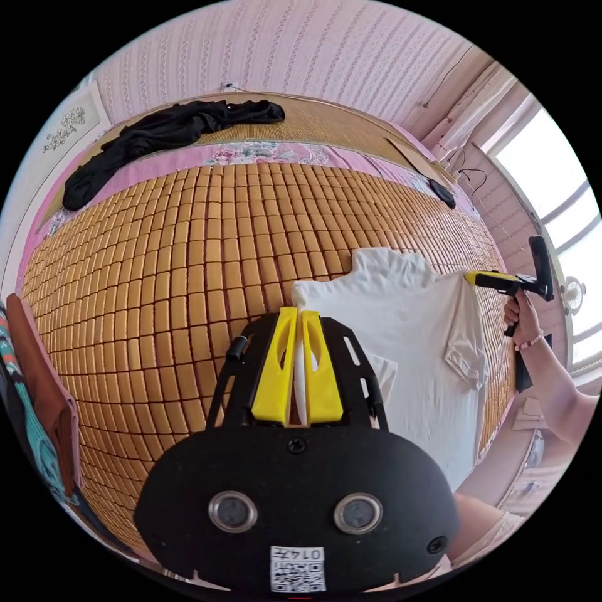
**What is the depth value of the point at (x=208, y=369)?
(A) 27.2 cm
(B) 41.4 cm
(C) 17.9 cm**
(C)

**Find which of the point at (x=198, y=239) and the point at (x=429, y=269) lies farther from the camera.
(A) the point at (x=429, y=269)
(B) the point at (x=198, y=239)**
(A)

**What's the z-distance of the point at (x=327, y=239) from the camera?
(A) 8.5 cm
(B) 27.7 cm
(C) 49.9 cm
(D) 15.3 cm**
(B)

